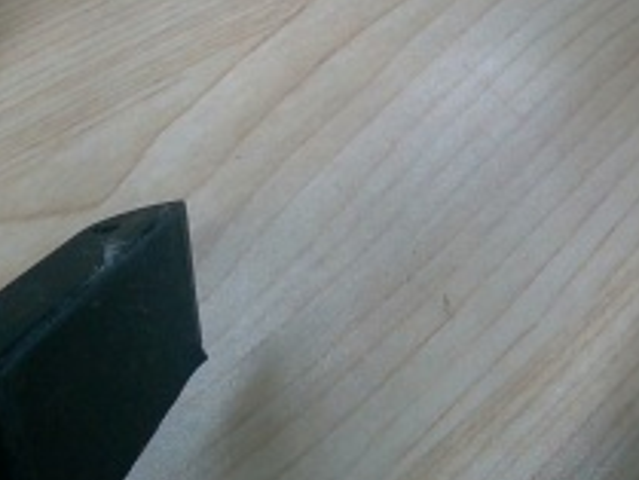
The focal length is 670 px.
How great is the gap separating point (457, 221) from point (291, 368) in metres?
0.039

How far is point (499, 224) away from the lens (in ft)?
0.390

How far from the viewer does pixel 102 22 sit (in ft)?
0.491

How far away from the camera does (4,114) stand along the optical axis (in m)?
0.143

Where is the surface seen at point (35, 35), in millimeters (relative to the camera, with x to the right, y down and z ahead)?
(-58, -43, 150)

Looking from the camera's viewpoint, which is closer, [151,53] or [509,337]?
[509,337]

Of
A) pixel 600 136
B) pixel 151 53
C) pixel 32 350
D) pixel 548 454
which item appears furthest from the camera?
pixel 151 53

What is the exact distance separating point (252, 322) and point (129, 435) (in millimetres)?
41

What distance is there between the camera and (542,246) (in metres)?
0.116

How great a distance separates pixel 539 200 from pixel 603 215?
12 millimetres

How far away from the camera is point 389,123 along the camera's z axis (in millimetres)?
131

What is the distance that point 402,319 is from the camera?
0.114m

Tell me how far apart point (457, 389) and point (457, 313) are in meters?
0.013

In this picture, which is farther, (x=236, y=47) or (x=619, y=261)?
(x=236, y=47)

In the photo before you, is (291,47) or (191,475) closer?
(191,475)

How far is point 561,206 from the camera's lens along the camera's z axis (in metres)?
0.119

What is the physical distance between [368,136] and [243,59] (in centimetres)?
3.2

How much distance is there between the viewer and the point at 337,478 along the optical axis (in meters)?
0.106

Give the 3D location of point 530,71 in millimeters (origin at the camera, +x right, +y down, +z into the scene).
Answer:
(44, -35, 132)

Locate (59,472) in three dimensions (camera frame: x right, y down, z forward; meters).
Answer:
(-0.024, 0.022, 0.068)

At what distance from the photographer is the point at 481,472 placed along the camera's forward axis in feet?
0.337

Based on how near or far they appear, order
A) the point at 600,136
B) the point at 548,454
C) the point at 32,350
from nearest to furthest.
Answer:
1. the point at 32,350
2. the point at 548,454
3. the point at 600,136
